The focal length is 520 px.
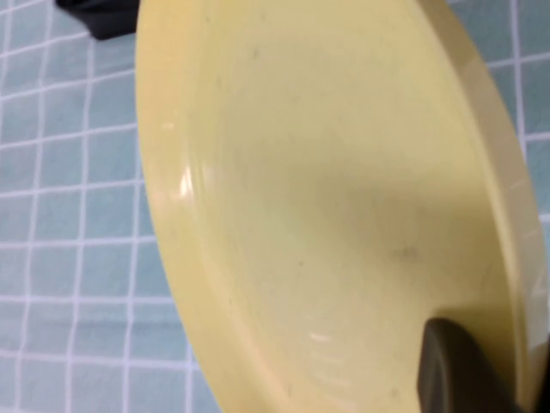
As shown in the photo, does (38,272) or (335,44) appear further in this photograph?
(38,272)

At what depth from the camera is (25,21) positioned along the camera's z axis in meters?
0.466

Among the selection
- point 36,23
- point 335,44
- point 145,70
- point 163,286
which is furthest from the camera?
point 36,23

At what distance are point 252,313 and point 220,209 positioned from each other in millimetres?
49

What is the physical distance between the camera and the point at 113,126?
0.411m

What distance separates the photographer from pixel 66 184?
42.6 centimetres

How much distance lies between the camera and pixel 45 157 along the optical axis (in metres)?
0.439

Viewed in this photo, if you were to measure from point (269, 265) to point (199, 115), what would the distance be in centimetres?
7.2

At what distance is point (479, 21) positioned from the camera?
300 millimetres

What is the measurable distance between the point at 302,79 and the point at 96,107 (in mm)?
294

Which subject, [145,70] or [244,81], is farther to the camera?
[145,70]

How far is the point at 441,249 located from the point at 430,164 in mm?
23

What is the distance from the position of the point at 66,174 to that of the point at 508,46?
0.333m

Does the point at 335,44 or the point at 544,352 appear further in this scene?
the point at 335,44

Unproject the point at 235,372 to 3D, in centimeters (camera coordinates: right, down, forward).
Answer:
(-1.5, 7.3, 23.8)

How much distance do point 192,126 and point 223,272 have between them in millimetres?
68

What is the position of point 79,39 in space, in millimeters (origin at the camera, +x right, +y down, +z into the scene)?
(-157, -144, 436)

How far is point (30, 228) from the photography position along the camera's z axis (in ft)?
1.437

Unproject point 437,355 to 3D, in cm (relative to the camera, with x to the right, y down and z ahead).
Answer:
(3.2, 2.7, 9.9)

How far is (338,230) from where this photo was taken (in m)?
0.174

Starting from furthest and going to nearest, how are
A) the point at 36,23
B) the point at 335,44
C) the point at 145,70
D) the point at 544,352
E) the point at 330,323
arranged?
the point at 36,23 > the point at 145,70 > the point at 330,323 > the point at 335,44 > the point at 544,352

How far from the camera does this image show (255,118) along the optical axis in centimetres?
19.8

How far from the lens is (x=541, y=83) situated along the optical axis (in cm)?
28.1
